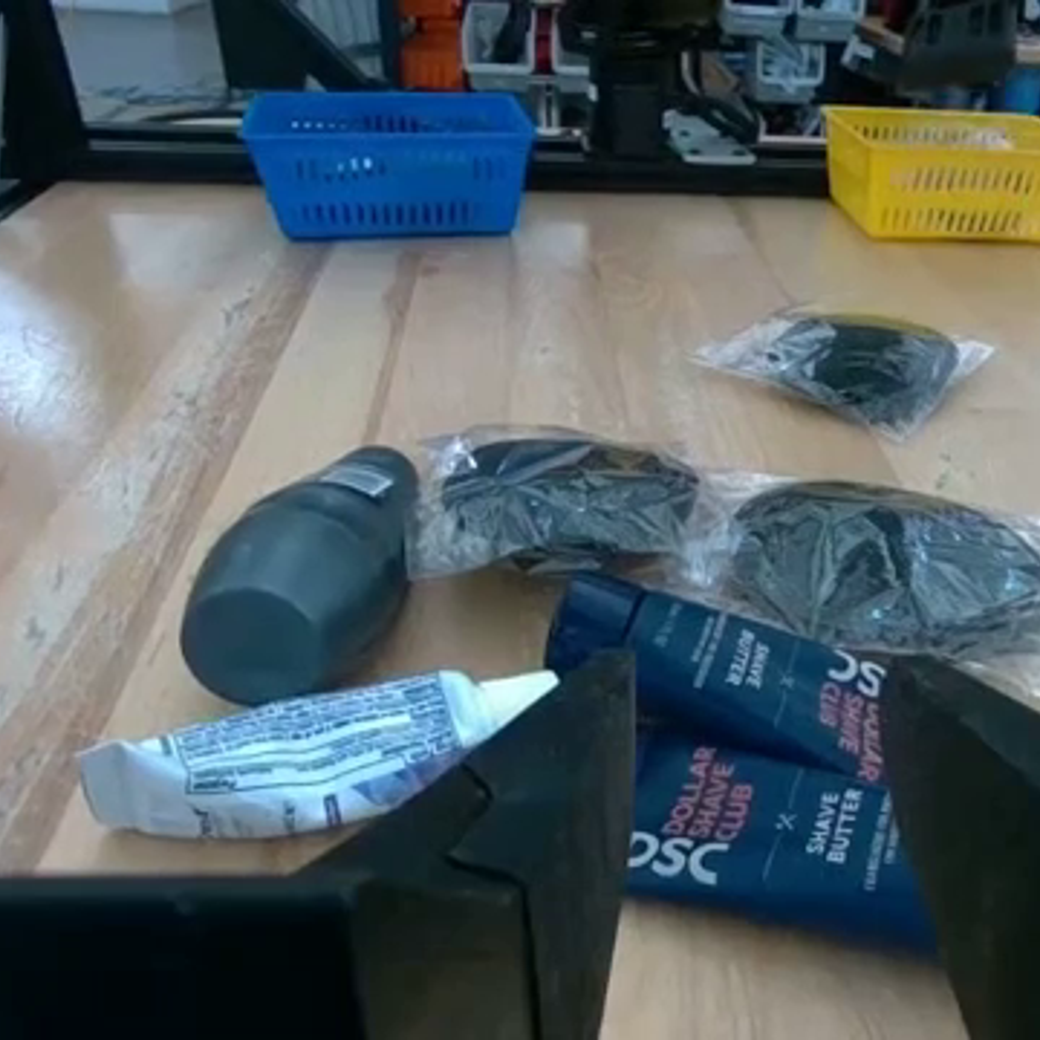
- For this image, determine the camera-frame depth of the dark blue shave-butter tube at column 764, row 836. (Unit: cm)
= 19.2
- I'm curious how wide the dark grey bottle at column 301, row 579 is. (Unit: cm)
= 4.5
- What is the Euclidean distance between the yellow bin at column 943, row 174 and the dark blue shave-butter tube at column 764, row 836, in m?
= 0.469
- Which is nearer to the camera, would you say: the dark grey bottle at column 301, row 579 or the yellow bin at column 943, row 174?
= dark grey bottle
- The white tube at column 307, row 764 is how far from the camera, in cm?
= 19.8
